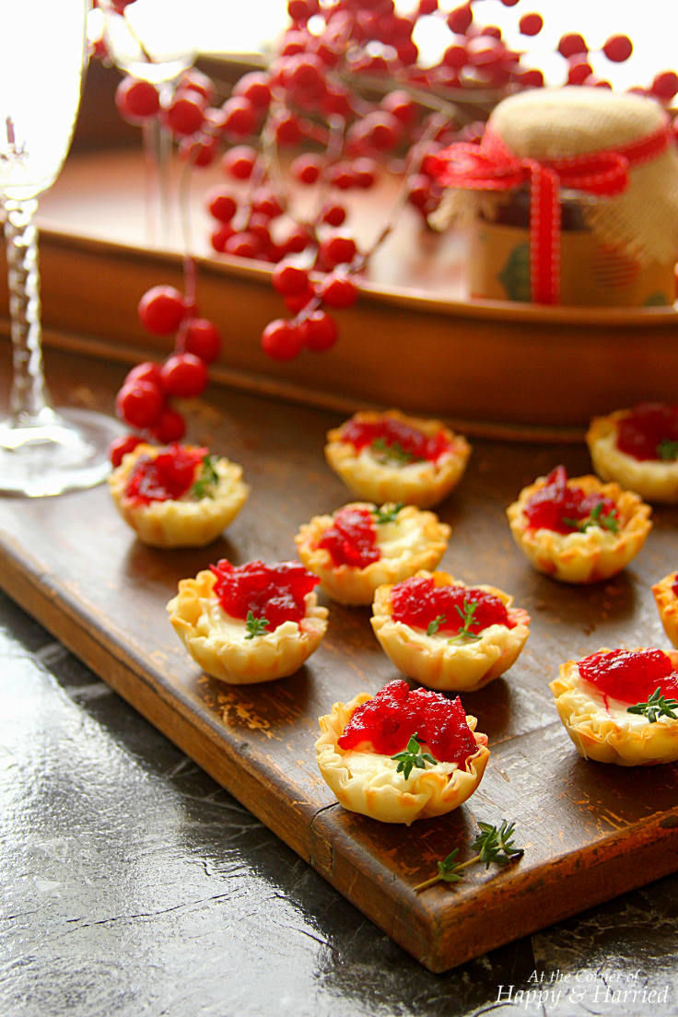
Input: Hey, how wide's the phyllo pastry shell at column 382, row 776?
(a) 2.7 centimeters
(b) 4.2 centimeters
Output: (b) 4.2 centimeters
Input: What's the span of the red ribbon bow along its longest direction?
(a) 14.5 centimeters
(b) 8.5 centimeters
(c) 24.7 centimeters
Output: (b) 8.5 centimeters
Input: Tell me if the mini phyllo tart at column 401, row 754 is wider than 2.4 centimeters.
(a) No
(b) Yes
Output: (b) Yes
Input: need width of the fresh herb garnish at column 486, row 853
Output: 1.2 centimeters
